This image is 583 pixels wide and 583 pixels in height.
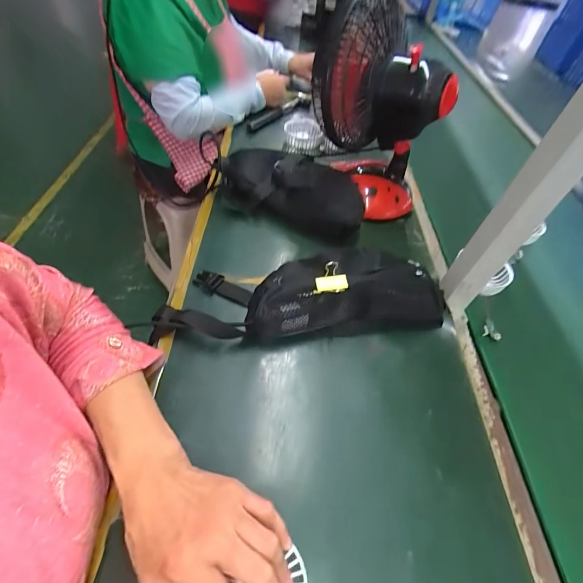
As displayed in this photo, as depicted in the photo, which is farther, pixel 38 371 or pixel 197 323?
pixel 197 323

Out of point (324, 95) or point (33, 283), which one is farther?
point (324, 95)

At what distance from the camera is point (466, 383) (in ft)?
1.435

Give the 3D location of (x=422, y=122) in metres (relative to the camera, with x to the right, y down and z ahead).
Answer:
(0.212, -0.274, 0.547)

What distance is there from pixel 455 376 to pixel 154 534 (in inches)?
14.86

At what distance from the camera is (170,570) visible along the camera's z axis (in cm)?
23.2

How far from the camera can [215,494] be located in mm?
278

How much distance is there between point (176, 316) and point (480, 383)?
1.336 feet

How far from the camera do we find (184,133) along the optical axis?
2.548ft

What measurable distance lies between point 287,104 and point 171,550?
95.9cm

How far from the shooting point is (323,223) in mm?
571

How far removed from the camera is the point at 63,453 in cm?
26.2

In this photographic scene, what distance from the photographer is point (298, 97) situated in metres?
0.935

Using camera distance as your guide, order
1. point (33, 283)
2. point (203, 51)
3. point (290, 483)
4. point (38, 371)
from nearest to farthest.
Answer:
point (38, 371), point (33, 283), point (290, 483), point (203, 51)

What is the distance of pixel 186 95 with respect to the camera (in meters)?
0.723

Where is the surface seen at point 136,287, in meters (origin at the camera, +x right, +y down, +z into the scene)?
(-0.674, -0.018, 1.464)

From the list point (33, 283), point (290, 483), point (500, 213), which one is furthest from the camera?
point (500, 213)

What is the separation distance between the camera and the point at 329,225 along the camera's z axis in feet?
1.866

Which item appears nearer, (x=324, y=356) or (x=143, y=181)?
(x=324, y=356)

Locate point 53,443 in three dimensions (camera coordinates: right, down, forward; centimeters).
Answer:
(-18.3, 11.7, 25.9)

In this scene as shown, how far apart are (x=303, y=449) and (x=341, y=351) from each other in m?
0.131

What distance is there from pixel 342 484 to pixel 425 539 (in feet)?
0.296

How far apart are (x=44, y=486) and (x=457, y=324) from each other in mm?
494
